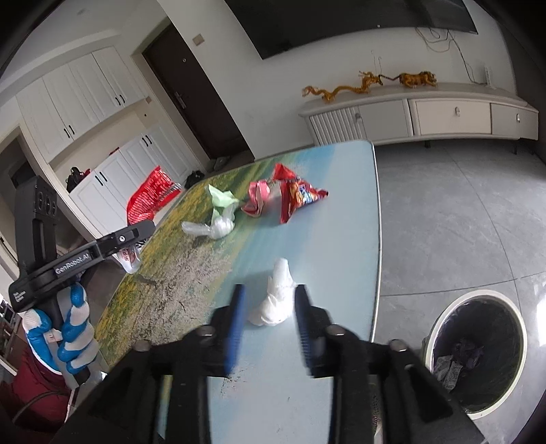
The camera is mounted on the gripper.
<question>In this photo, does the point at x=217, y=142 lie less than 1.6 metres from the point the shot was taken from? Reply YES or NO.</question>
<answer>NO</answer>
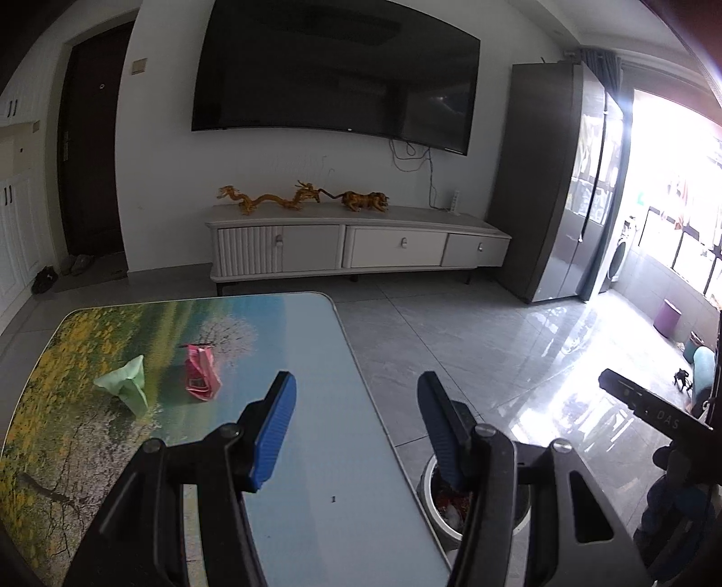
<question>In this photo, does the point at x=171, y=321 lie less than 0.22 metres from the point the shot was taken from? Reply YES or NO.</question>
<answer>NO</answer>
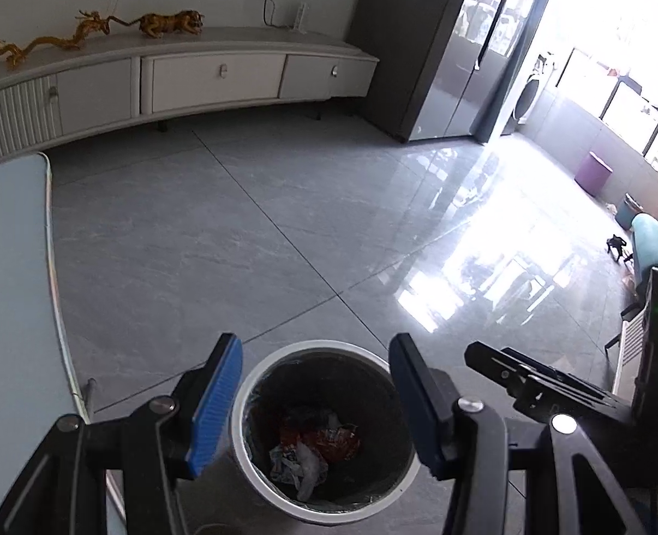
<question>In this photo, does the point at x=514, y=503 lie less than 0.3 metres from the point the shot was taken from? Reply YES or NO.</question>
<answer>NO</answer>
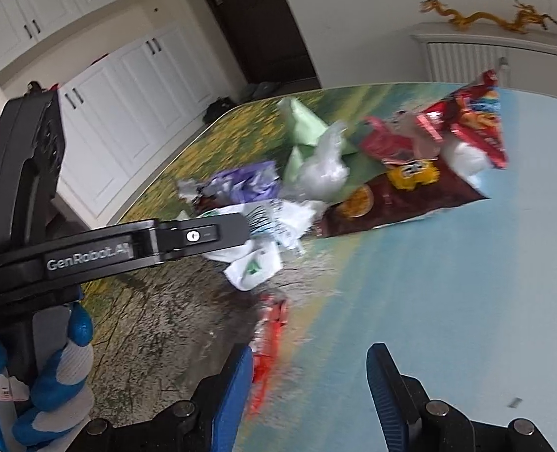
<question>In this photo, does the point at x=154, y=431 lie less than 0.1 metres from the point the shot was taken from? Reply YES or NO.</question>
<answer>YES</answer>
